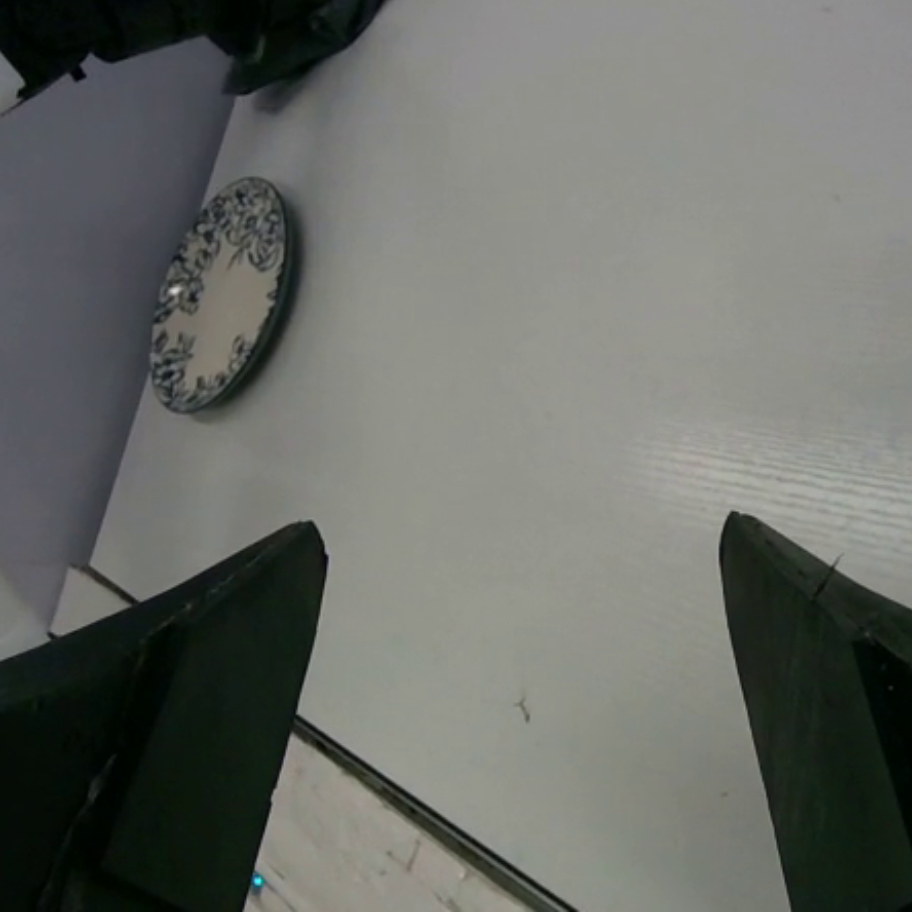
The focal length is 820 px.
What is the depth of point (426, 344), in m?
0.528
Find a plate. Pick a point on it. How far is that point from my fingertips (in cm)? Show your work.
Where the fingertips would meet: pixel (521, 530), depth ~ 14.9 cm
Plate: pixel (224, 294), depth ~ 71.0 cm
Ahead = object depth - fingertip depth = 71.0 - 14.9 = 56.1 cm
Right of the fingertips ~ -28.0 cm
Down from the fingertips ~ -13.4 cm
Distance = sqrt(ahead**2 + right**2 + down**2) = sqrt(56.1**2 + (-28.0)**2 + (-13.4)**2) = 64.1 cm
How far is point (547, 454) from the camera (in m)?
0.443
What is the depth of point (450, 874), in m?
0.412
